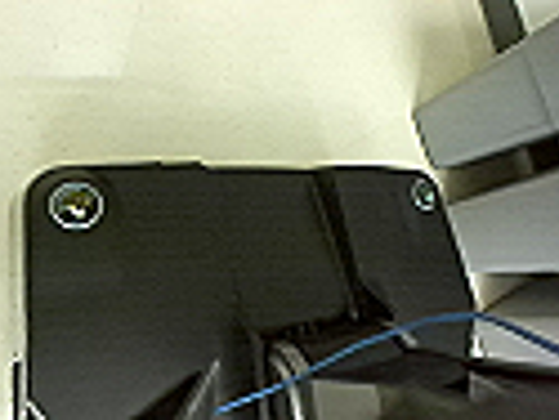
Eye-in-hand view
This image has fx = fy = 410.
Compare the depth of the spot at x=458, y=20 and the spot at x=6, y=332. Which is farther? The farther one is the spot at x=458, y=20.
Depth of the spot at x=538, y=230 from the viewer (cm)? The spot at x=538, y=230 sits about 88 cm away.
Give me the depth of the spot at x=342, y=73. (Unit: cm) Approximately 109 cm.
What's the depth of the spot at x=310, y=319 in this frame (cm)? Depth: 56 cm.
